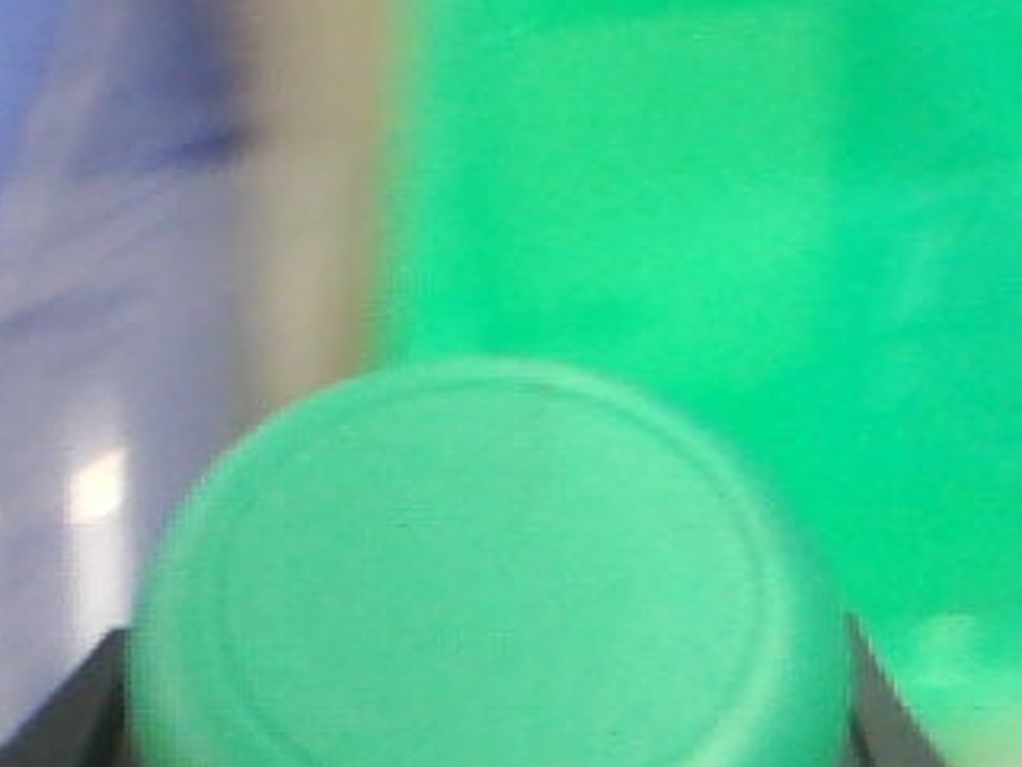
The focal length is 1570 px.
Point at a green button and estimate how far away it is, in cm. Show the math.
Position in the image: (490, 647)
Opposite edges: (132, 669), (847, 669)
Apparent span = 847 − 132 = 715 px
Actual span ≈ 3.5 cm
Distance = focal length × actual span / apparent span = 1570 × 3.5 / 715 = 7.7 cm
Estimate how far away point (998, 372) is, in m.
0.322
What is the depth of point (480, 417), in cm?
8.6
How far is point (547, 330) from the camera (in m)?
0.347
